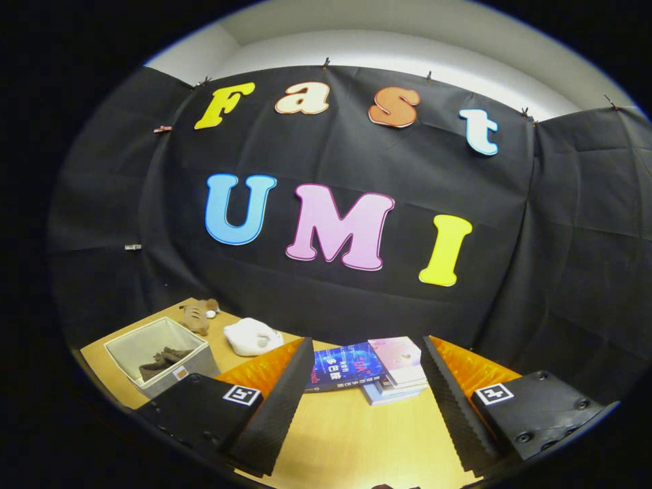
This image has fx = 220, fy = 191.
Point to a brown soft toy, then give the depth in inches. (Use skip if it's out of view.)
Answer:
(200, 314), 28.8in
how far is it point (462, 307) to point (350, 194)
Answer:
27.8in
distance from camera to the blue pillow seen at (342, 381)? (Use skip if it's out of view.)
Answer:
skip
Point to a can. (Use skip if it's out of view.)
Answer:
skip
